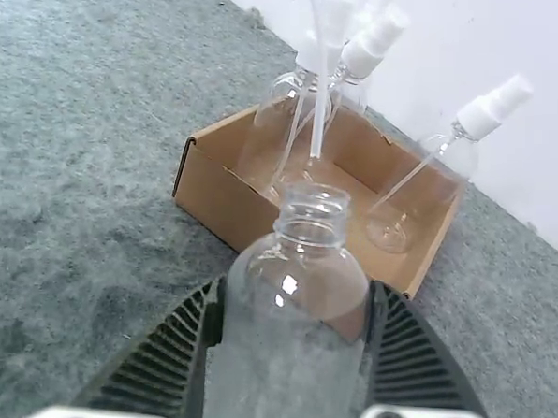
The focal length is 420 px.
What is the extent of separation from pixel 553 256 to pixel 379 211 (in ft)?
0.649

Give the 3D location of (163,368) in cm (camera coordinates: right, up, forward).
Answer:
(-2.5, -3.4, 9.1)

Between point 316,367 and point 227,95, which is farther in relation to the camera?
point 227,95

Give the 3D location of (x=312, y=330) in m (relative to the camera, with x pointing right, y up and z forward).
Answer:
(0.009, -0.034, 0.117)

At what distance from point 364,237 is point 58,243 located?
0.206 m

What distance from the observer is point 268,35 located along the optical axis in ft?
1.723

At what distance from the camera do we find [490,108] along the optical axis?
9.68 inches

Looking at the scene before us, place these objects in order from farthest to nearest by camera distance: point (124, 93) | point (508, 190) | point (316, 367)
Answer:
point (508, 190) → point (124, 93) → point (316, 367)

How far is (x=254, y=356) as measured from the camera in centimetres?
12.0

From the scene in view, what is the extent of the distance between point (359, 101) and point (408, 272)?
11.8 cm

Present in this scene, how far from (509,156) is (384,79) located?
15.5 centimetres

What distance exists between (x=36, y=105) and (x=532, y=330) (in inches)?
15.50

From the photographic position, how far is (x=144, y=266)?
239 millimetres

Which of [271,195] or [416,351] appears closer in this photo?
[416,351]

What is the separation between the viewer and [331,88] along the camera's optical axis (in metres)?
0.266

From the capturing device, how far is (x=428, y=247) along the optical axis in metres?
0.264

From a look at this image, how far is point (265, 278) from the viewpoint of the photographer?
12.0cm

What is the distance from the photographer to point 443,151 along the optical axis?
0.275 m

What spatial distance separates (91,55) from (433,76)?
0.331 meters

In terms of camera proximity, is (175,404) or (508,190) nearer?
(175,404)

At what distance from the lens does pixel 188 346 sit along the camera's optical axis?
100mm

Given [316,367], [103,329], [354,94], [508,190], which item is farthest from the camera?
[508,190]

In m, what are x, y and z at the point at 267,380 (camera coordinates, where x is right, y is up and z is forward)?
(-0.003, -0.049, 0.121)
